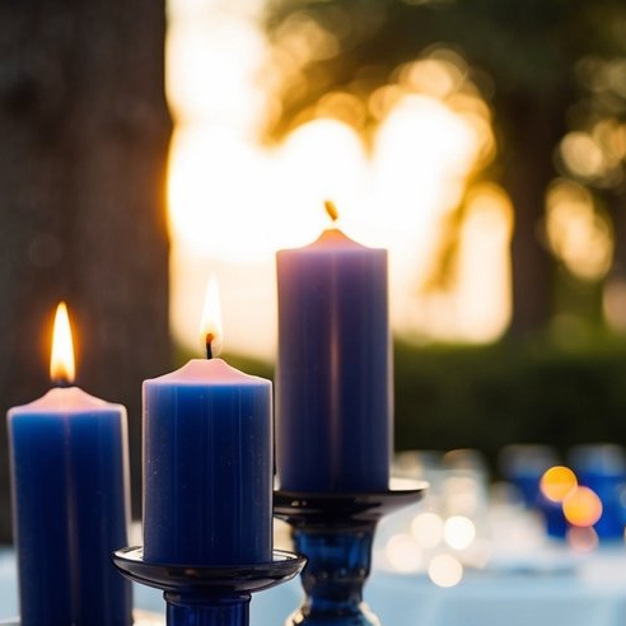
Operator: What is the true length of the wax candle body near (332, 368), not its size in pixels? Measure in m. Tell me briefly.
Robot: 0.11 m, roughly.
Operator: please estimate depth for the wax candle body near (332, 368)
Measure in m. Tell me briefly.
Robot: 1.25 m from the camera.
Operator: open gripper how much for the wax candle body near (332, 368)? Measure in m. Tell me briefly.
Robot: Around 0.04 m across.
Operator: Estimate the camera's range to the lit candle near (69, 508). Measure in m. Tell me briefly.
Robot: About 1.23 m from the camera.
